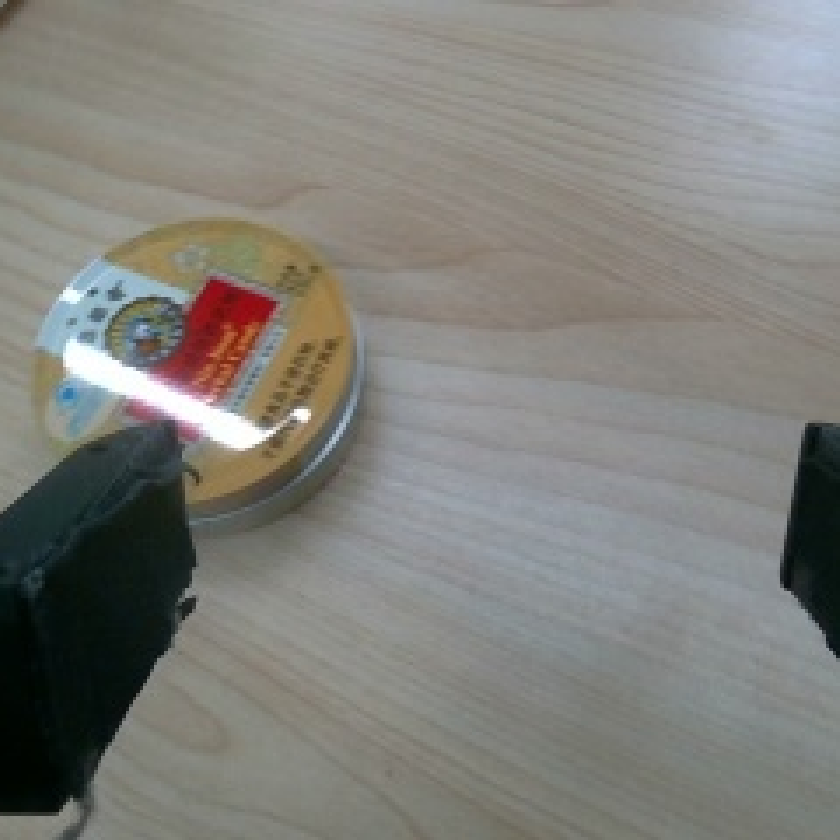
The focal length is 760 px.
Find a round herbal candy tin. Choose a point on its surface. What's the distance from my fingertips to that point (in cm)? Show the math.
Where the fingertips would meet: pixel (485, 463), depth: about 11.2 cm
Round herbal candy tin: pixel (197, 330), depth: about 16.3 cm
Ahead = object depth - fingertip depth = 16.3 - 11.2 = 5.1 cm
Right of the fingertips: about -5.8 cm
Down from the fingertips: about -2.6 cm
Straight-line distance = sqrt(ahead^2 + right^2 + down^2) = sqrt(5.1^2 + (-5.8)^2 + (-2.6)^2) = 8.1 cm
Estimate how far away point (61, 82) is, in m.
0.227
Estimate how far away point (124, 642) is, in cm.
7.8
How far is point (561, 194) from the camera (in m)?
0.202
